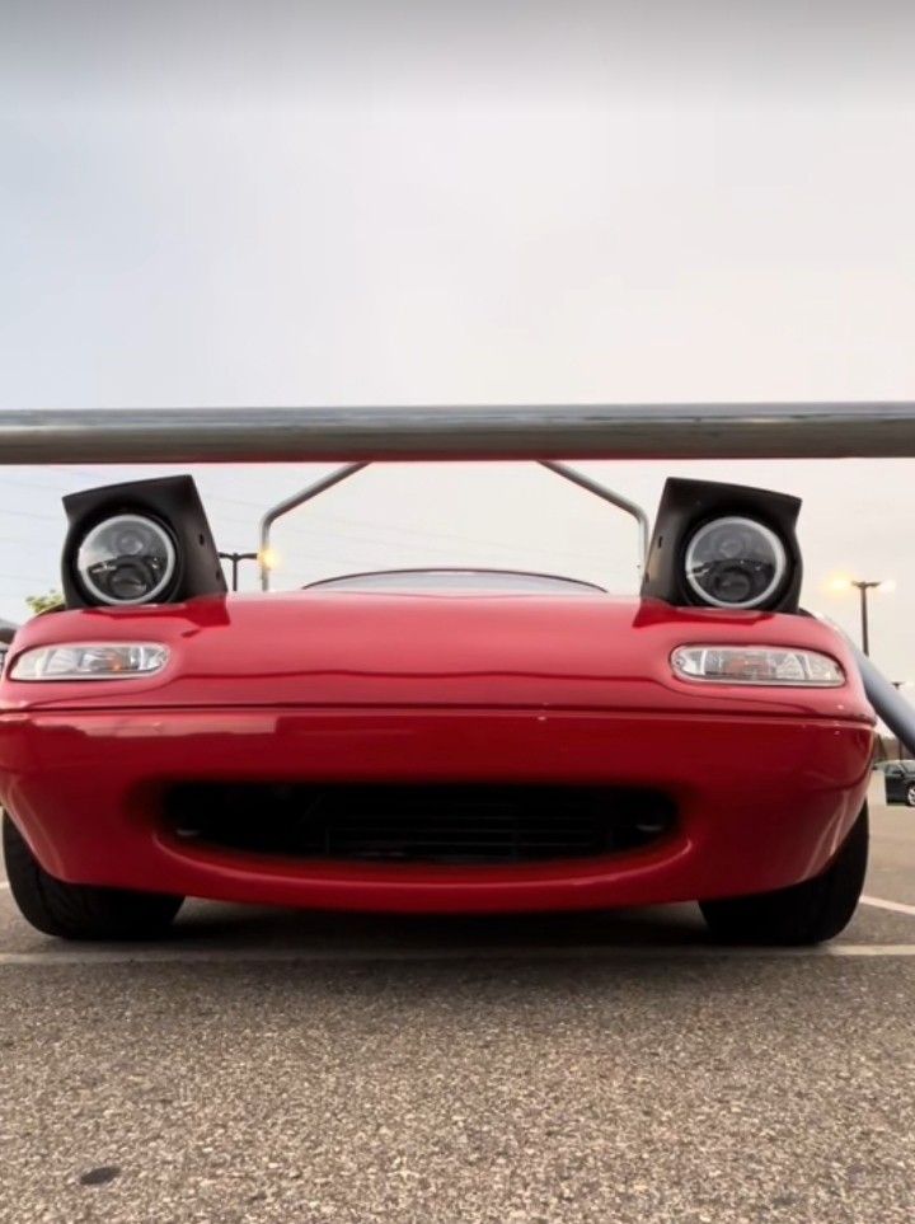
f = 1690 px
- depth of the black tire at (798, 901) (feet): 9.7
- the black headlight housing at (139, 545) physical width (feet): 0.8
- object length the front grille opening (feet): 2.7
